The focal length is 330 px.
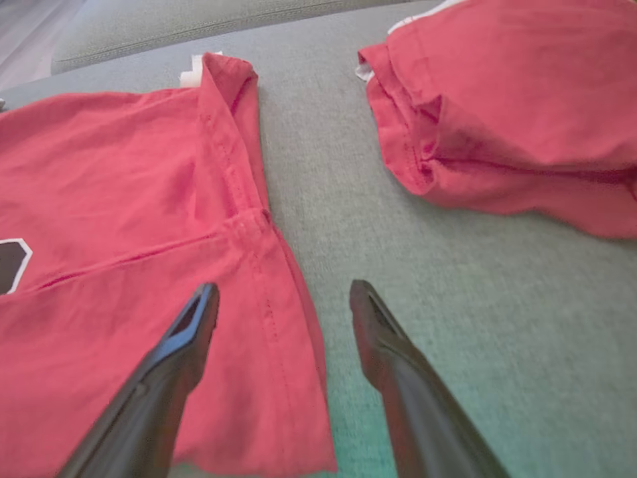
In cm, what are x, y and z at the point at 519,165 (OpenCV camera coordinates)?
(8.1, -2.9, 14.3)

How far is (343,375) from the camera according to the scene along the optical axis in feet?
0.395

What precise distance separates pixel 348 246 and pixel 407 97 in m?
0.087

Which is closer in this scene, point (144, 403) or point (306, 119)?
point (144, 403)

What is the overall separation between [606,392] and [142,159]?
0.233 meters

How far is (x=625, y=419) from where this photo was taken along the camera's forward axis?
111 millimetres

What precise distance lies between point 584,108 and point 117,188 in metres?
0.223

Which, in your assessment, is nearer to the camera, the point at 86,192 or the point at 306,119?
the point at 86,192

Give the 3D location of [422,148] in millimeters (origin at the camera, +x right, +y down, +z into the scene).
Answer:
(49, -43, 166)

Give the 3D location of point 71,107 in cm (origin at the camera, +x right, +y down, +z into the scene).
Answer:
(-16.6, -9.0, 20.5)

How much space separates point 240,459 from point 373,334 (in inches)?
2.64

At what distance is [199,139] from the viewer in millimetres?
166

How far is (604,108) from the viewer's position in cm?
14.9

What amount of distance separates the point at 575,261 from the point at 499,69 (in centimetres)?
9.0

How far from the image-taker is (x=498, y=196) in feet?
0.497

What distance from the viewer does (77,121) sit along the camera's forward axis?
20.3 centimetres

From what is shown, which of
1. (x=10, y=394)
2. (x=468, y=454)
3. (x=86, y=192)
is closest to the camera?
(x=468, y=454)

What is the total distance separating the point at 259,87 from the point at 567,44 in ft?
0.561

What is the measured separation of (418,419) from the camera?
6.3 cm

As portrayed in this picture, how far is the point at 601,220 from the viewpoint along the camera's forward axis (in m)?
0.147

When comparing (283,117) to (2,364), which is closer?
(2,364)

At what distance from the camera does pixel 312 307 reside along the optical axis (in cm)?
13.2

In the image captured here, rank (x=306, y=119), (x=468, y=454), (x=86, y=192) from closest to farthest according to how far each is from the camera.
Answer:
(x=468, y=454), (x=86, y=192), (x=306, y=119)
